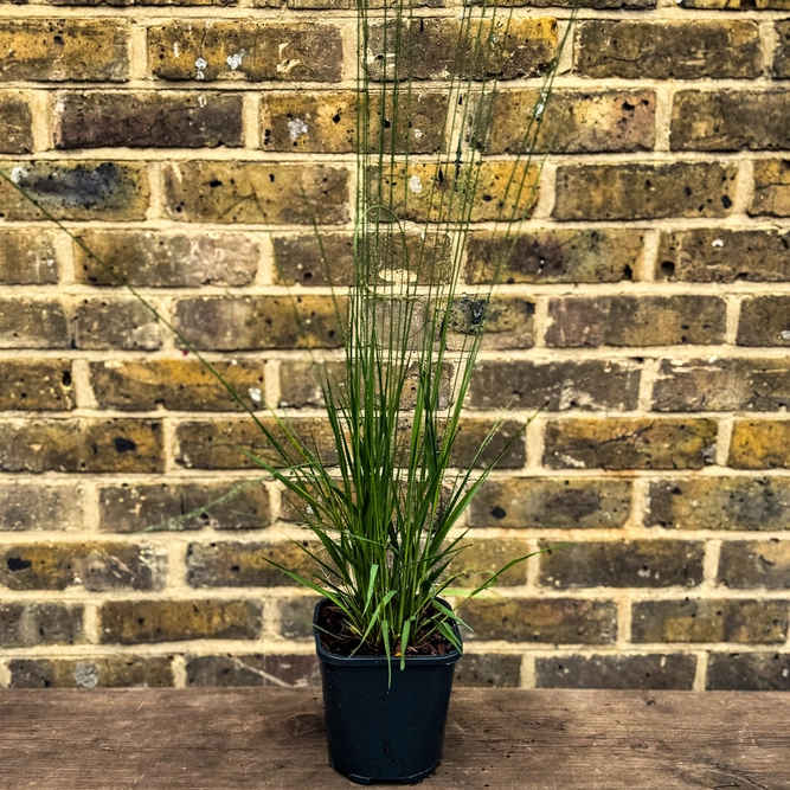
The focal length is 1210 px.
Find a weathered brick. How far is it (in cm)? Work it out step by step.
Position in the image: (245, 51)
Endpoints: (148, 49), (340, 53)
Span in the image = sqrt((340 - 148)**2 + (53 - 49)**2) = 192 px
Real span ~ 20.8 cm
Distance = focal length * real span / span in the image = 1210 * 20.8 / 192 = 131.1 cm
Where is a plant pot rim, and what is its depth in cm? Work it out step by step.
Position in the image: (379, 659)
Endpoints: (315, 643), (460, 657)
Span in the image = sqrt((460 - 315)**2 + (657 - 643)**2) = 146 px
Real span ~ 13.9 cm
Distance = focal length * real span / span in the image = 1210 * 13.9 / 146 = 115.2 cm
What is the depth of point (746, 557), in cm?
141.6
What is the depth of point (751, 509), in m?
1.405
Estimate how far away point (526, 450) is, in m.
1.393
